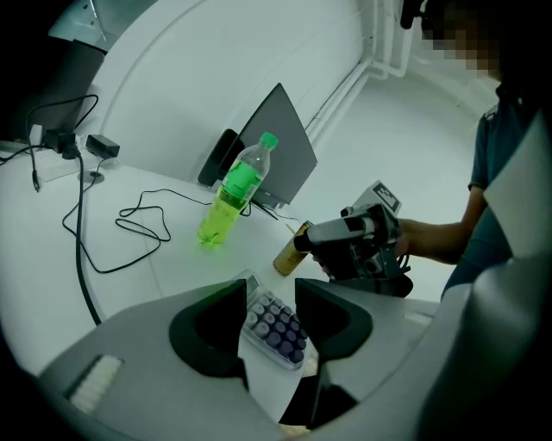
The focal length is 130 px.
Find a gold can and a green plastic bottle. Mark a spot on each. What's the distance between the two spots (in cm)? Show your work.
Gold can: at (290, 257), depth ≈ 30.0 cm
Green plastic bottle: at (250, 167), depth ≈ 19.8 cm
Difference across the image ≈ 19.1 cm
Depth difference = 30.0 - 19.8 = 10.2 cm
Distance = sqrt(difference across the image^2 + depth difference^2) = sqrt(19.1^2 + 10.2^2) = 21.7 cm
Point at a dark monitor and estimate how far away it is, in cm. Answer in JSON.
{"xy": [294, 163], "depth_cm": 65.4}
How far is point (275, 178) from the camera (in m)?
0.63
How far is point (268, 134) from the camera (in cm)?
19.6
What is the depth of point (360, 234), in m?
0.15
